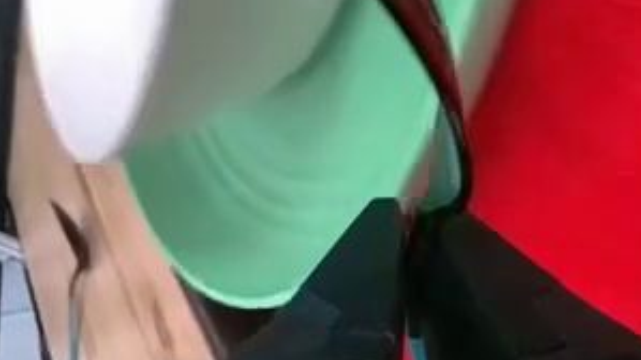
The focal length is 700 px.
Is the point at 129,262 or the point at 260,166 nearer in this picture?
the point at 260,166

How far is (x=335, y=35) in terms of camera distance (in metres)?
0.204

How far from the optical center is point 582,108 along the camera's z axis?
140mm

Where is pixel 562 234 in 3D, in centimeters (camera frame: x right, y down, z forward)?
(5.1, 1.1, 14.7)

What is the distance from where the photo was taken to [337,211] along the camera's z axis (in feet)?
0.672

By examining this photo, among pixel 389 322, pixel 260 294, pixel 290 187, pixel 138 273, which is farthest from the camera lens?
pixel 138 273

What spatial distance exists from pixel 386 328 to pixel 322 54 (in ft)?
0.505

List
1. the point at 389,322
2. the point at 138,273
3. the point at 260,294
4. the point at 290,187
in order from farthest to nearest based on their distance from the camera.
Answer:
1. the point at 138,273
2. the point at 290,187
3. the point at 260,294
4. the point at 389,322

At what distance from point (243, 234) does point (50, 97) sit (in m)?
0.083

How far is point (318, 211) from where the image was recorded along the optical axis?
0.698 ft

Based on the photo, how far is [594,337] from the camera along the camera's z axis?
6.3cm

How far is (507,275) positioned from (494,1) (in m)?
0.061

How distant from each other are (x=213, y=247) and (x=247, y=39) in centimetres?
9.2

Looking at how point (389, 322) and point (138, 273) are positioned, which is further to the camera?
point (138, 273)

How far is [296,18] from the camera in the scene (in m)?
0.175

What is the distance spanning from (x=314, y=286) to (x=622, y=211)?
84mm

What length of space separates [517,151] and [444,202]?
0.201 ft

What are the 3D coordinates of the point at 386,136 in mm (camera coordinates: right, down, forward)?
(18, -12, 187)

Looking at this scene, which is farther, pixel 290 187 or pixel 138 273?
pixel 138 273

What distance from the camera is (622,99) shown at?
13.2 cm

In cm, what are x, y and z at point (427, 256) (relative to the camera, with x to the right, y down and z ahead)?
(1.3, 0.9, 8.7)

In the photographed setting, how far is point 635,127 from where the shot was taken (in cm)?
13.0

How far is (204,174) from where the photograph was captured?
0.262 metres
